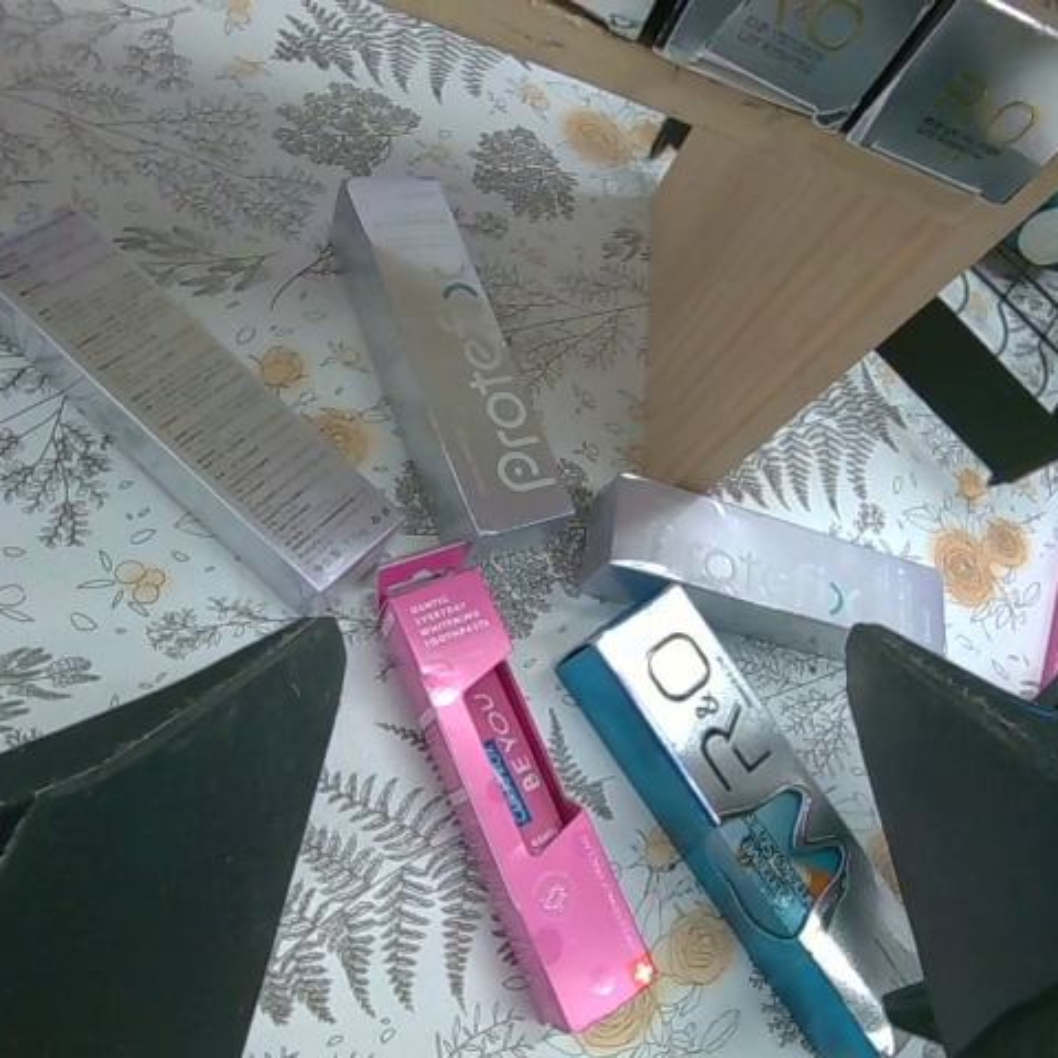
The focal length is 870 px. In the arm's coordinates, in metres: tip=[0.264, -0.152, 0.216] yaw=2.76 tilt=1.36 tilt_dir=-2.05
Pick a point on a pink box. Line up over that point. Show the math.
Pink box: at (585, 959)
Going straight down, the gripper lands at: (377, 809)
Offset right in the picture ≈ 0.067 m
Offset up in the picture ≈ -0.050 m
Picture right, in the arm's axes = (cos(yaw), sin(yaw)) = (cos(2.76), sin(2.76)) = (-0.928, 0.372)
Picture up, in the arm's axes = (-sin(yaw), cos(yaw)) = (-0.372, -0.928)
Move = offset right · picture right + offset up · picture up = 0.067 · (-0.928, 0.372) + (-0.050) · (-0.372, -0.928) = (-0.044, 0.071) m
Goal = tip + move = (0.264, -0.152) + (-0.044, 0.071) = (0.220, -0.081) m
Distance to move = √((-0.044)² + 0.071²) = 0.084 m
Lined up already (within 0.02 m)? 0.084 ≥ 0.02, so no
